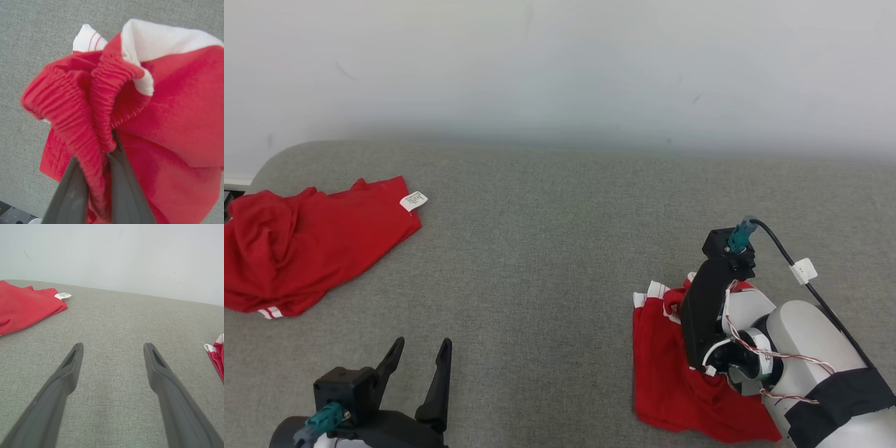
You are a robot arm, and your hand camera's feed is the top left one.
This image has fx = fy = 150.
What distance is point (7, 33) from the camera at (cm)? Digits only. 15.0
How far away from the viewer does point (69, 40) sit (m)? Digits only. 0.147
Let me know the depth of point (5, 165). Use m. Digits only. 0.171
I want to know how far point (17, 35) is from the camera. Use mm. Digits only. 150
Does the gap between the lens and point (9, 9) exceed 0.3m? Nope
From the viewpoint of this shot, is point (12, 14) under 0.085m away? Nope
